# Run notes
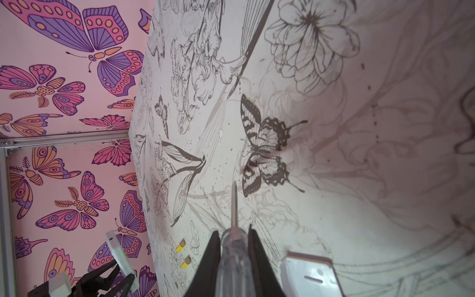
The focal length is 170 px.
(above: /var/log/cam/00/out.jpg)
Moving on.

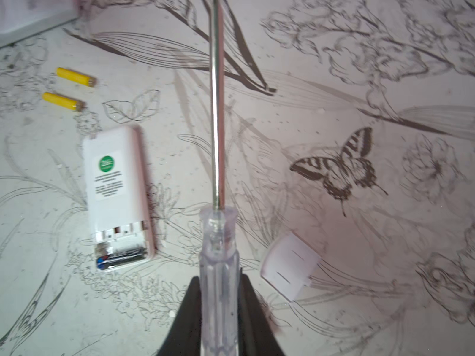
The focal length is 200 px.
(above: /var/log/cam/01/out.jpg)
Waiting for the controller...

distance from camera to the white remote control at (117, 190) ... 182 mm
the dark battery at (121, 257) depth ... 176 mm
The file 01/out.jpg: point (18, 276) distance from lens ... 181 mm
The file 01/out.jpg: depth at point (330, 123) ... 219 mm
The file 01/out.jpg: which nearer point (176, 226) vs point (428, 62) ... point (176, 226)
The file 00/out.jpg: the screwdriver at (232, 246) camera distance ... 78 mm
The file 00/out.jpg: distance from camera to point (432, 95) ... 67 mm
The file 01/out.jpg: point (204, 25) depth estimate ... 234 mm
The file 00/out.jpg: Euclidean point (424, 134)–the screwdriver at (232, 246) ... 94 mm
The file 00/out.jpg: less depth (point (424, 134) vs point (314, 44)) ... point (424, 134)
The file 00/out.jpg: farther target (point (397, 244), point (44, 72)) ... point (44, 72)
